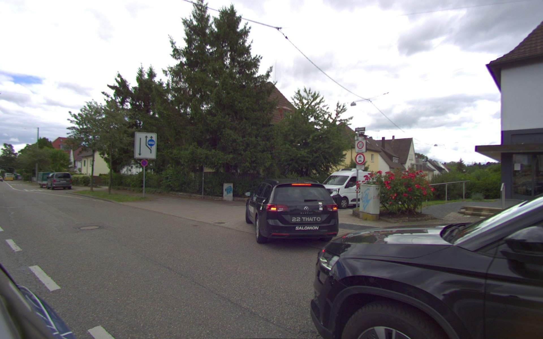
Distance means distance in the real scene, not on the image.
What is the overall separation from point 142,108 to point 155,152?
54.1 feet

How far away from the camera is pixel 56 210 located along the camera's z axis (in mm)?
11109

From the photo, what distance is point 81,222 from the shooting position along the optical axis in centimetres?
861

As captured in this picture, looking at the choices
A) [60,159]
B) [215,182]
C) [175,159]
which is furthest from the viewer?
[60,159]

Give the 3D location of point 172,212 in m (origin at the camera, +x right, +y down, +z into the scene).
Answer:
(-3.91, 1.76, 11.71)

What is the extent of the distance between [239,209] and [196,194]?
6.06 meters

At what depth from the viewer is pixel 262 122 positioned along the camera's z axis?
18702 mm

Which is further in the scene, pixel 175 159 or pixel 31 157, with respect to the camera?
pixel 31 157

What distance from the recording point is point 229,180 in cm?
1880

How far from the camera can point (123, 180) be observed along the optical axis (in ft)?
90.7

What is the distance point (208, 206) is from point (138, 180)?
13178mm

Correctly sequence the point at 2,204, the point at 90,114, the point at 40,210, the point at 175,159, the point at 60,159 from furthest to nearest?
1. the point at 60,159
2. the point at 90,114
3. the point at 175,159
4. the point at 2,204
5. the point at 40,210

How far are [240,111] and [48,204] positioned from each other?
11.1m

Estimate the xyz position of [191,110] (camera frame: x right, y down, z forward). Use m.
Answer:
(-5.53, -4.08, 20.47)

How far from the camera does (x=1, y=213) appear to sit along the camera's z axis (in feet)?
33.4

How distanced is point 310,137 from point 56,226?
18757mm

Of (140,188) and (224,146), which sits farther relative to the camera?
(140,188)

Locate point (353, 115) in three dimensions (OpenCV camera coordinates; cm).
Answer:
(763, -455, 2500)

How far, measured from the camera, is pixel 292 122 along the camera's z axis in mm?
25719

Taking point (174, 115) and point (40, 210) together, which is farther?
point (174, 115)

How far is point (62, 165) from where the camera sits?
7321 centimetres

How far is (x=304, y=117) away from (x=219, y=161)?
36.1 feet

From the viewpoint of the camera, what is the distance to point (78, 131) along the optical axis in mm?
23044
